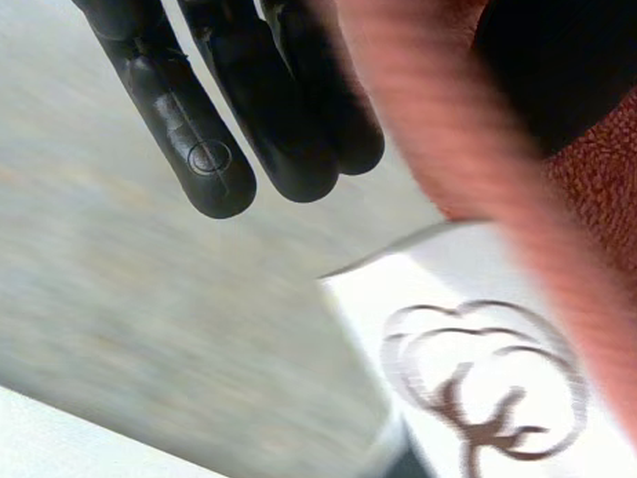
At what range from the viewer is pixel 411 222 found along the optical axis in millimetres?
713

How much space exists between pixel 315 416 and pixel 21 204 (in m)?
0.444

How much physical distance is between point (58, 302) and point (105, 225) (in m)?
0.107

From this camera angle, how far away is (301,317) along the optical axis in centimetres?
71.0

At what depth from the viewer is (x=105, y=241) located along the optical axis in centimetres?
67.6

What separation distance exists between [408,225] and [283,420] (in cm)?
30.3

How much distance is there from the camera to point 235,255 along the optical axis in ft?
2.273

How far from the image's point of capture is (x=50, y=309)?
0.677m

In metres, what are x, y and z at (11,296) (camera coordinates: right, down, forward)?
(-0.359, 0.067, 0.671)

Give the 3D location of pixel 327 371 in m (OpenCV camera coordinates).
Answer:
(0.013, 0.173, 0.721)

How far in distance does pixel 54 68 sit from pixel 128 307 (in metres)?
0.298

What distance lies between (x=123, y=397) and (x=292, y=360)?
8.29 inches

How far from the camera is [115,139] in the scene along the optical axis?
664 mm

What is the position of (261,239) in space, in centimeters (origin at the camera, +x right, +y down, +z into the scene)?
(-7.1, -0.1, 69.4)

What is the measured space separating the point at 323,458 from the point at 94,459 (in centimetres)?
27.6

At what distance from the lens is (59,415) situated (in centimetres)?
67.1

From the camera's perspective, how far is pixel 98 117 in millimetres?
659

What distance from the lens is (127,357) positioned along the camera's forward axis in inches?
27.27
